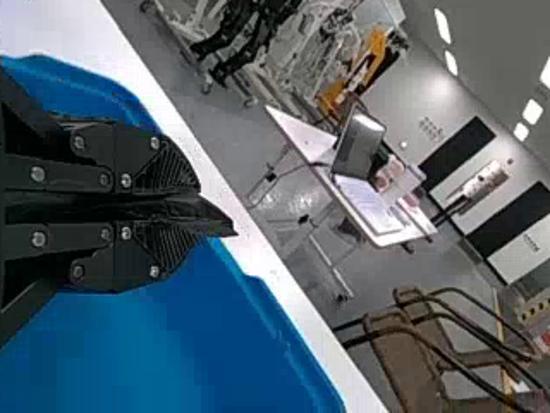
Depth-wise, pixel (540, 283) exceeds pixel (378, 257) by 4.62 m.
The depth at pixel (452, 184) is 8.20 m.
For pixel (483, 24) versus pixel (521, 195), the deeper object is pixel (521, 195).
In the real scene, pixel (540, 283) and pixel (452, 184) are separated by 3.14 m, point to point.
The distance between the lens and pixel (69, 271) is 0.12 m.
In this image, the depth of pixel (248, 100) is roughly 3.62 m.
A string stretched from pixel (483, 24) to pixel (378, 257) would measure 3.98 m.
